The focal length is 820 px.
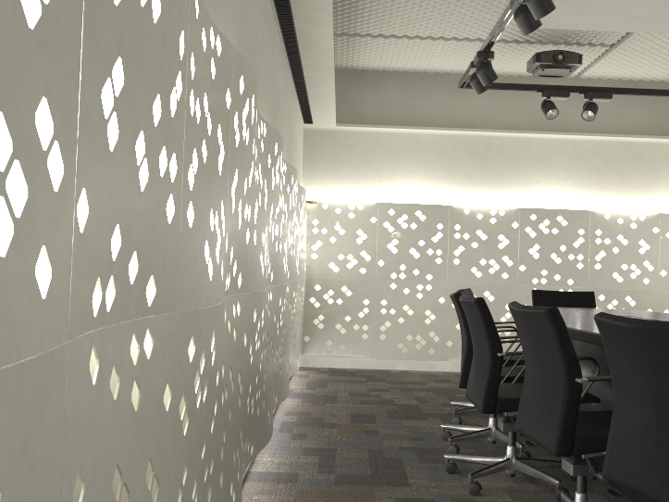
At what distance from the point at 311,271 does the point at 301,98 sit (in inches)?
65.7

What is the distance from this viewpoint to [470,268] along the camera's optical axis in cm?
684

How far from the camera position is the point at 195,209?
63.8 inches

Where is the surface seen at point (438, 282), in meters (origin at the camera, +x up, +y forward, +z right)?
(-0.26, 6.86, 0.87)

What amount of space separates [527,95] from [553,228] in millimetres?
1171

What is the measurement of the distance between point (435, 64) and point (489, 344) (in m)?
3.82

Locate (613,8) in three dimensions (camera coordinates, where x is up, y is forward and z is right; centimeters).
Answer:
(117, 394, 136)

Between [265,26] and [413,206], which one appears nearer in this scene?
[265,26]

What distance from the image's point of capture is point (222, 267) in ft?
6.59

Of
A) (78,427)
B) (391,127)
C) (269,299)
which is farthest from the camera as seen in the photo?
(391,127)

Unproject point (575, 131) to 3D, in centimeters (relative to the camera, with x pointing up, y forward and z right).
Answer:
(103, 701, 207)

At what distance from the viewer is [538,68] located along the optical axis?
559 cm

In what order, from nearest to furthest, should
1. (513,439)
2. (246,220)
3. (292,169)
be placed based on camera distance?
(246,220) → (513,439) → (292,169)

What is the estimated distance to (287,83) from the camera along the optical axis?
4.89 meters

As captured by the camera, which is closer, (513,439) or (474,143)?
(513,439)

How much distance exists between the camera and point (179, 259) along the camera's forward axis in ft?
4.94

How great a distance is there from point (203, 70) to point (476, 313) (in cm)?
179

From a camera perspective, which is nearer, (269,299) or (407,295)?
(269,299)

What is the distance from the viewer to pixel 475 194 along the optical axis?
701 centimetres

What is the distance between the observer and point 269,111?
382cm

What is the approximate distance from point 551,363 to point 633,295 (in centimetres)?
468

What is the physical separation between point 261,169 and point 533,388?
123cm

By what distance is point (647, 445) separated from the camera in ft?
6.61
